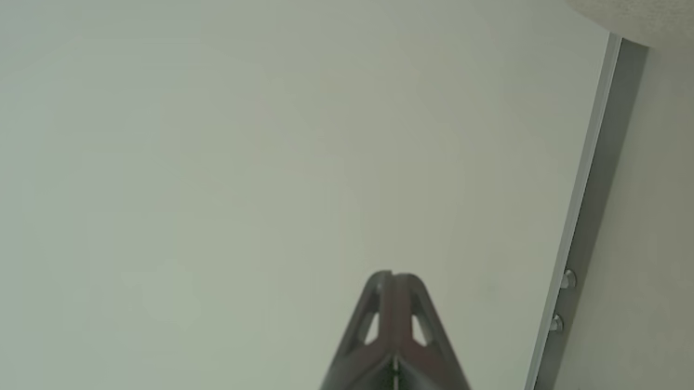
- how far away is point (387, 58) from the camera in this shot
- 57.7 centimeters
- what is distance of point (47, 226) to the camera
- 62.2 centimeters
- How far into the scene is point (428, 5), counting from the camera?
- 55.5 centimeters
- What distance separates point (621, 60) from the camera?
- 58.3 centimeters
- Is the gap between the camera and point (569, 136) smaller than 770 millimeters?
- Yes
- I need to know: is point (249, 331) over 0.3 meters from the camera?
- Yes
